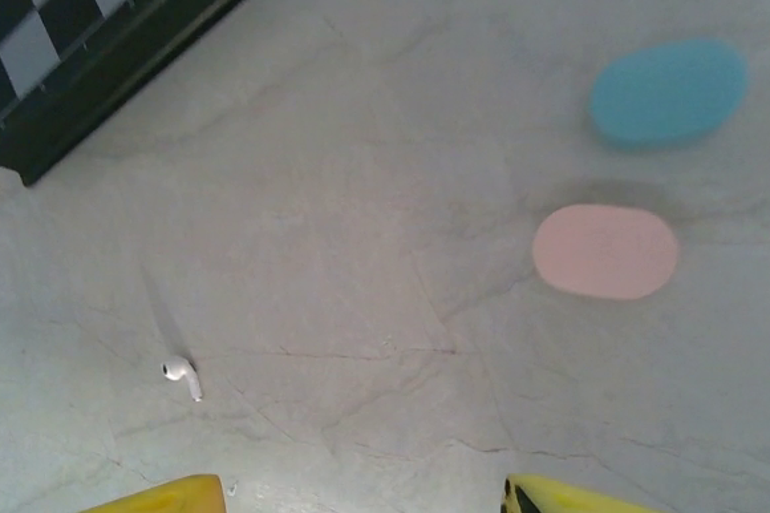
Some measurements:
Operator: Suppose another picture is butted against this photo's left edge. Is the black-and-white chessboard at column 4, row 36 nearer that shared border than the opposite edge?
Robot: Yes
Operator: For the white earbud at column 178, row 368 to come early in a sideways sweep across the picture, which side should the sweep start on, right or left?
Robot: Left
